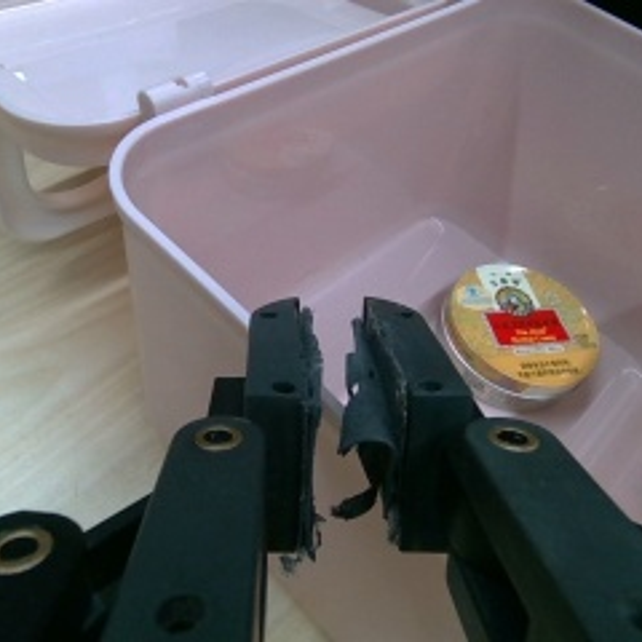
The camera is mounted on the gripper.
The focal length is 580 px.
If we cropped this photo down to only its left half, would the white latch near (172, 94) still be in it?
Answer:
yes
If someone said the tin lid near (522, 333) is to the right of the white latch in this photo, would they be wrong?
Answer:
no
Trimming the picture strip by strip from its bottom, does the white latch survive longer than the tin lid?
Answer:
yes
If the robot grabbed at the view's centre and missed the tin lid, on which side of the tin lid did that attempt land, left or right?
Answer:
left
